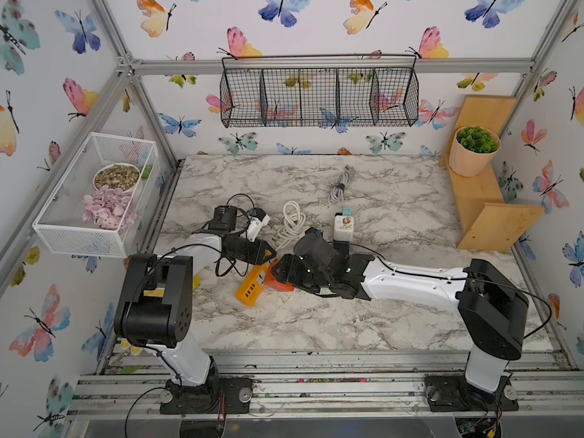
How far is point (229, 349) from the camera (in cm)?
82.6
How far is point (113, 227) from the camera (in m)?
0.63
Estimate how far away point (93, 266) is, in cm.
84.1
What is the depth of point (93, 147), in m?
0.77
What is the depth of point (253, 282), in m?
0.87
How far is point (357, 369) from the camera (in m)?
0.81
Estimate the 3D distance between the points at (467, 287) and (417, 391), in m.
0.42
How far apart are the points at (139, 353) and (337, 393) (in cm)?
49.6
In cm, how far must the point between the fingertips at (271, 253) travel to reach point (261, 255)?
8.2
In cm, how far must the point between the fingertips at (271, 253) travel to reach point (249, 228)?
12.7
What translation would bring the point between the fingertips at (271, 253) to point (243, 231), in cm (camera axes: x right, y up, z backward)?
-6.0, 7.6, 10.5
